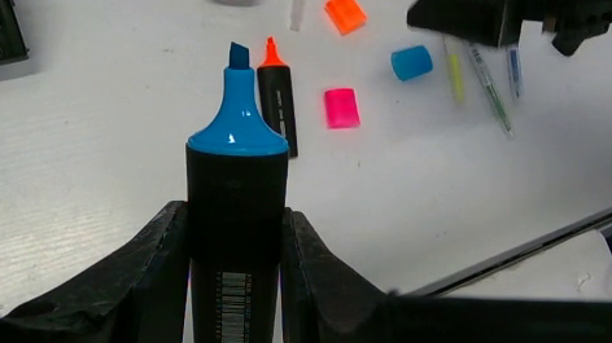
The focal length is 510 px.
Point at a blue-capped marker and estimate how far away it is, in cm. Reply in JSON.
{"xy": [237, 171], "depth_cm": 12.4}
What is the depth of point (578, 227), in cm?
46.0
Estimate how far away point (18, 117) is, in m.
0.36
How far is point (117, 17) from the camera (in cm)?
39.4
